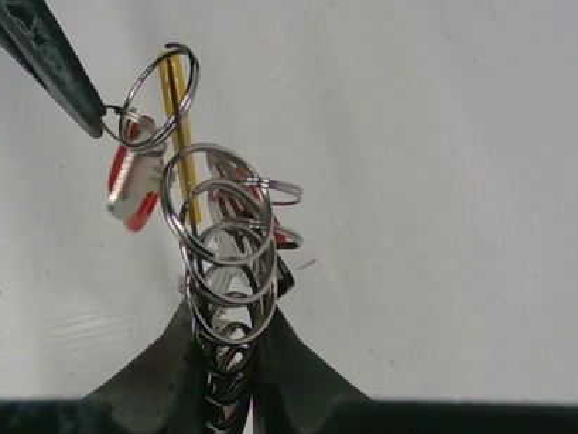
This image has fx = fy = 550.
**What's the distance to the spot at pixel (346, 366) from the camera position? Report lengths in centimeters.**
35.8cm

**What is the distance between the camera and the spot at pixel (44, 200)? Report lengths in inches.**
12.9in

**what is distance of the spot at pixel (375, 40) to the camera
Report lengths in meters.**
0.429m

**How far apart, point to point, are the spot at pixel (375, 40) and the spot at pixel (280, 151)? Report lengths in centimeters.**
12.3cm

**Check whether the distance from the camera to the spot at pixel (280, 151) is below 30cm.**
no

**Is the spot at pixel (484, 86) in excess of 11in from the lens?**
yes

